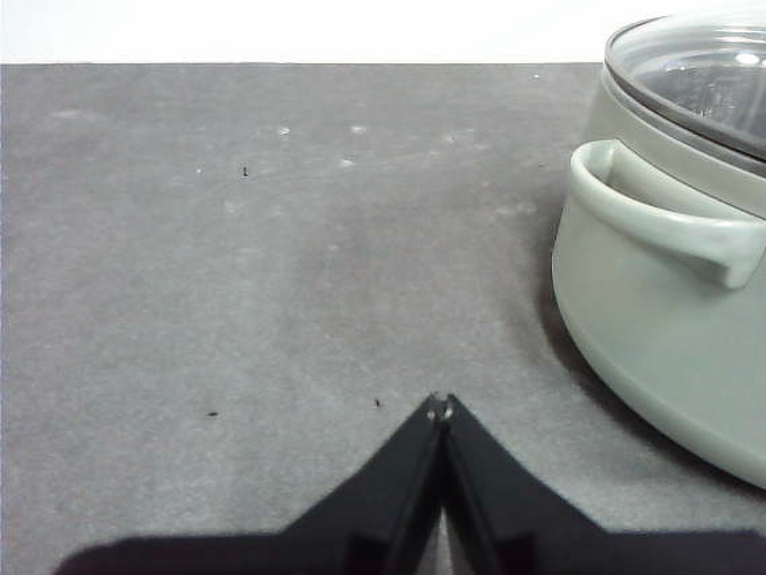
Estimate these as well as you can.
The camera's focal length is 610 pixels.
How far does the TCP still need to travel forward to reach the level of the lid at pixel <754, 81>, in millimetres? 232 mm
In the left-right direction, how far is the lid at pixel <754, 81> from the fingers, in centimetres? right: 16.8 cm
